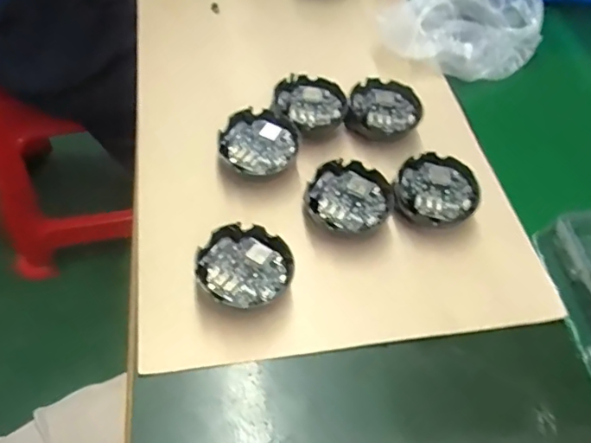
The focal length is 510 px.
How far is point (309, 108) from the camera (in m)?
0.470
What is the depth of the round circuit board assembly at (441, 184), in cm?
44.0
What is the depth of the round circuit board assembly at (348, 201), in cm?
42.7
